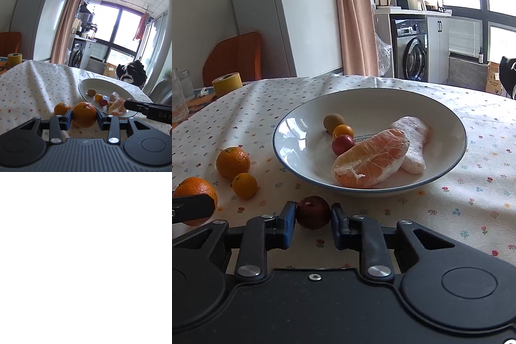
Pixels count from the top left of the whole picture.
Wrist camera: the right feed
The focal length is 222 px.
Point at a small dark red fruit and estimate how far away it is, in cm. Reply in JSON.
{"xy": [313, 212], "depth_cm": 12.4}
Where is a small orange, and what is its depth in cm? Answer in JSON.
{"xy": [245, 185], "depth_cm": 20.8}
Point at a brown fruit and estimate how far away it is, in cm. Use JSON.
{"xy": [333, 123], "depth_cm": 26.7}
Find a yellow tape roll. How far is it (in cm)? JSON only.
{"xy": [227, 82], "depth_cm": 52.6}
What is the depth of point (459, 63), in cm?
203.7
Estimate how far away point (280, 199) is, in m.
0.20
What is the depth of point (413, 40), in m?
1.52
